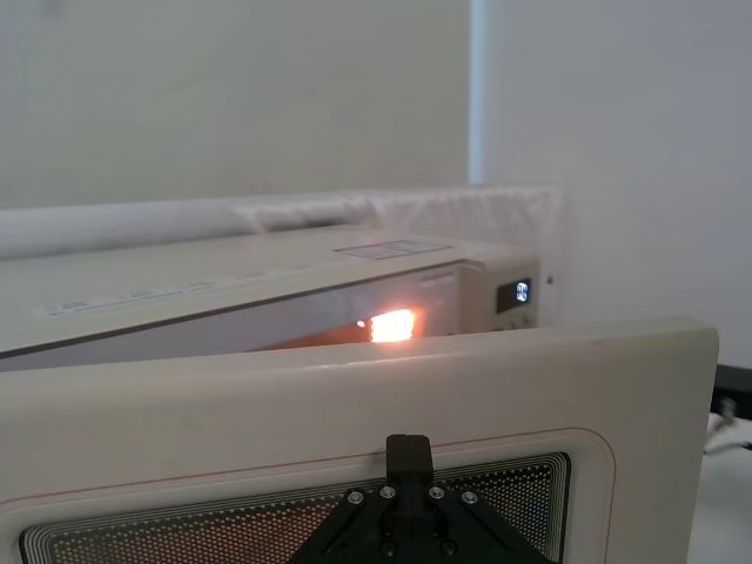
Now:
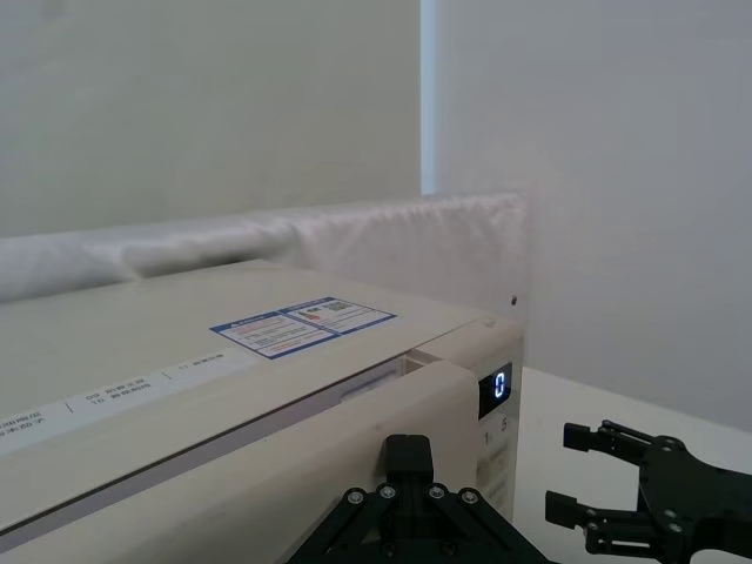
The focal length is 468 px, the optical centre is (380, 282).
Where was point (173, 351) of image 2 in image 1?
[315, 257]
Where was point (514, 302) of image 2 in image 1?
[550, 281]
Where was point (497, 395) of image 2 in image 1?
[519, 298]
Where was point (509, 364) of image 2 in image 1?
[528, 279]
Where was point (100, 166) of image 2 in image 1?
[229, 155]
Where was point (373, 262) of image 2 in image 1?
[429, 235]
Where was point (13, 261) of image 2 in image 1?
[191, 214]
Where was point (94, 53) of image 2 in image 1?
[229, 72]
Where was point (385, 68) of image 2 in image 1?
[441, 77]
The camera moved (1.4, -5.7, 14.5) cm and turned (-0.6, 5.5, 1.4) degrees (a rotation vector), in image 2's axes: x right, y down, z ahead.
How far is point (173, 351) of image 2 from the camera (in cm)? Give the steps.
Match in image 1: (315, 257)
Lens distortion: small
Corrected for the turn = (315, 257) rotated by (0.6, -5.5, -1.4) degrees = (268, 254)
Shift in y = 254 − 351 = -97 px
Pixels from centre = 254 − 282 = -28 px
Depth = (focal length × move down − pixels from centre × move ahead) / shift = (468 × (-5.7) − (-28) × 14.5) / (-97) = (-2667.6 − (-406)) / (-97) = -2261.6 / (-97) = 23.3 cm
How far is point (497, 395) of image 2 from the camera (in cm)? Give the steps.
Match in image 1: (519, 298)
Lens distortion: small
Corrected for the turn = (519, 298) rotated by (0.6, -5.5, -1.4) degrees = (472, 290)
Shift in y = 290 − 395 = -105 px
Pixels from centre = 290 − 282 = 8 px
Depth = (focal length × move down − pixels from centre × move ahead) / shift = (468 × (-5.7) − 8 × 14.5) / (-105) = (-2667.6 − 116) / (-105) = -2783.6 / (-105) = 26.5 cm
